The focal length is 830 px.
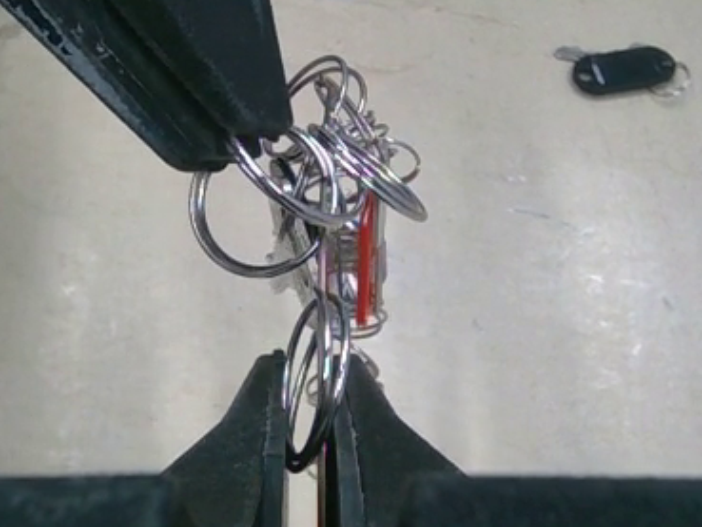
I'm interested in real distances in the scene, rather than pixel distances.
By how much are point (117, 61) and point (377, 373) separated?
23.8cm

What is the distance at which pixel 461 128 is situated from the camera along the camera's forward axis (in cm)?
37.3

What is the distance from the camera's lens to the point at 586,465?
313mm

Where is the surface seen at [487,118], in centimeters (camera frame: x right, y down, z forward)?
(6.2, -6.6, 37.6)

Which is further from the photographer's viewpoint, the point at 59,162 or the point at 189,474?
the point at 59,162

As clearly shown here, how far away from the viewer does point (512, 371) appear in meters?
0.327

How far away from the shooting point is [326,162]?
12.0cm

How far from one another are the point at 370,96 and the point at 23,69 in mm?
168

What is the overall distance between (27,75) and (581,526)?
0.402m

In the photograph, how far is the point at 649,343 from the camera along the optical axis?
1.089 ft

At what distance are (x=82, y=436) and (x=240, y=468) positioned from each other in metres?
0.247

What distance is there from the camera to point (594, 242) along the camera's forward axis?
0.350 metres

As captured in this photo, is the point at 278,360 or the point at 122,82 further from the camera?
the point at 278,360

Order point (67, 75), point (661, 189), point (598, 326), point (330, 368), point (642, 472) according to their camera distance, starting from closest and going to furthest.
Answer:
1. point (330, 368)
2. point (642, 472)
3. point (598, 326)
4. point (661, 189)
5. point (67, 75)

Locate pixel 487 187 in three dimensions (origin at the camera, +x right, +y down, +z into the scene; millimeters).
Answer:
(59, -34, 361)

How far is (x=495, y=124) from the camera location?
37.5 cm

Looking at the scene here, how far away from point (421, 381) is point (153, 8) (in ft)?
0.809

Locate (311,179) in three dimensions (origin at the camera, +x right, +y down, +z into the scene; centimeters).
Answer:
(-0.6, -1.3, 12.3)

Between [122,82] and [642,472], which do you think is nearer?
[122,82]

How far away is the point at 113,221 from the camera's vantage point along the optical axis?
353 millimetres

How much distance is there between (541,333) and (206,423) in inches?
5.33

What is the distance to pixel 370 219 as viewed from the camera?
0.409 ft

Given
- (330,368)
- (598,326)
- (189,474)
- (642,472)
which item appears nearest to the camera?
(189,474)
